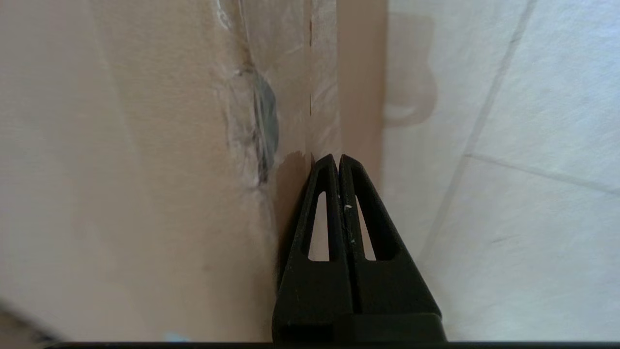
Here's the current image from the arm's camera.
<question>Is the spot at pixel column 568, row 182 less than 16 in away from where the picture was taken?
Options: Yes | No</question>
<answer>Yes</answer>
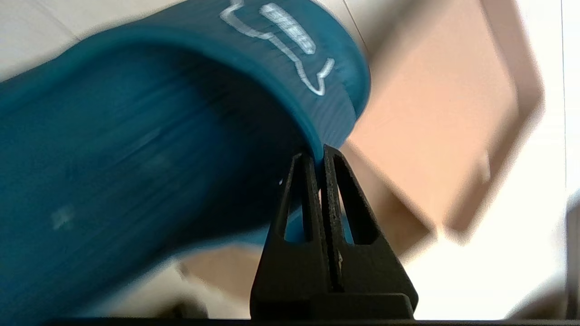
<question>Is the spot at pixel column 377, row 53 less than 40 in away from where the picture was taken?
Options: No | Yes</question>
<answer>Yes</answer>
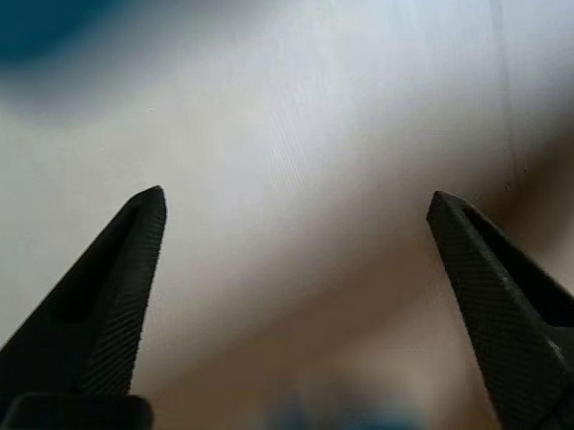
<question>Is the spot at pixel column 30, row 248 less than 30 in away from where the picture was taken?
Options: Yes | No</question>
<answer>Yes</answer>
